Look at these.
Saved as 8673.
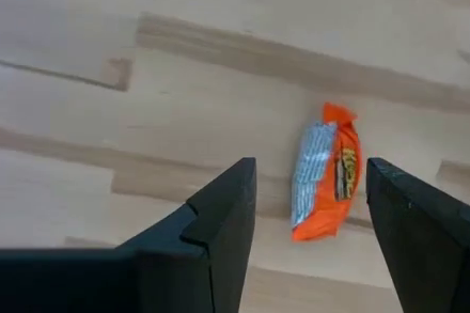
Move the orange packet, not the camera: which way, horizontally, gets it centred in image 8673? left
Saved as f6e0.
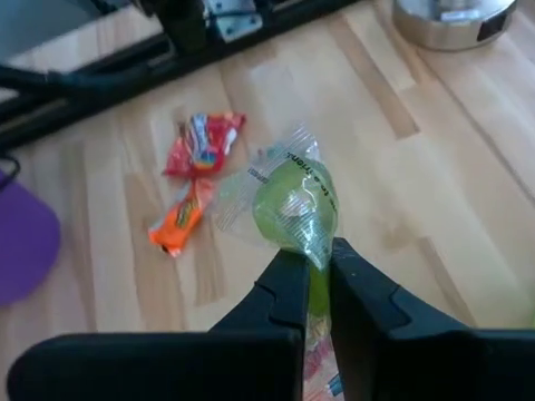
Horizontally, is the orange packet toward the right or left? left
